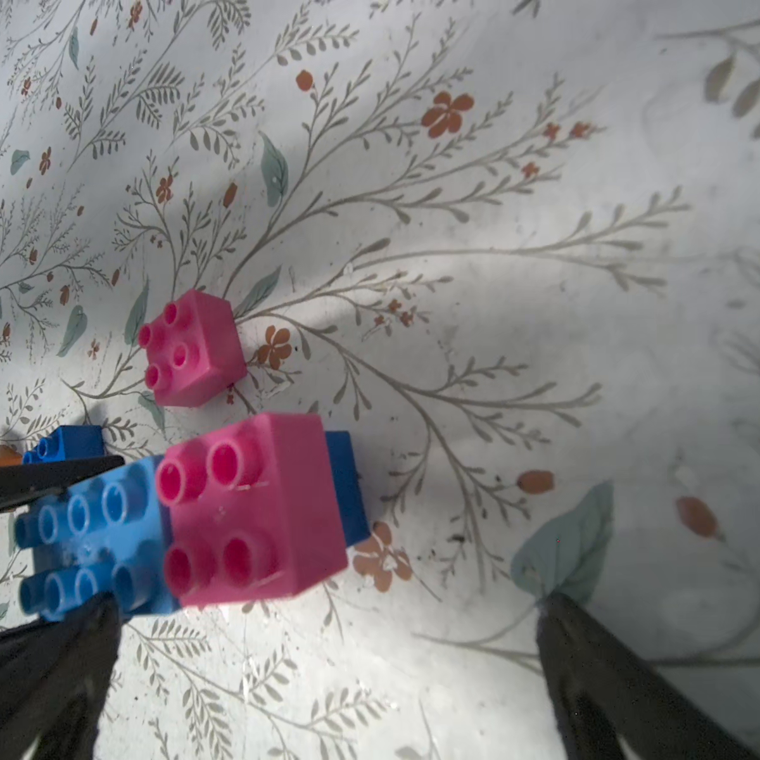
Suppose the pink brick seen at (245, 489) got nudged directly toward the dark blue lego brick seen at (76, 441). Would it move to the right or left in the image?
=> left
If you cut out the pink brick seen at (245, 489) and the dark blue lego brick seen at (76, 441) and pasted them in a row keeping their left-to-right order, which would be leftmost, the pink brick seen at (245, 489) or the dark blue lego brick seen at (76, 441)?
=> the dark blue lego brick
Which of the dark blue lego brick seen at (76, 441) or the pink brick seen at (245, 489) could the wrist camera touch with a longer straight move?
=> the dark blue lego brick
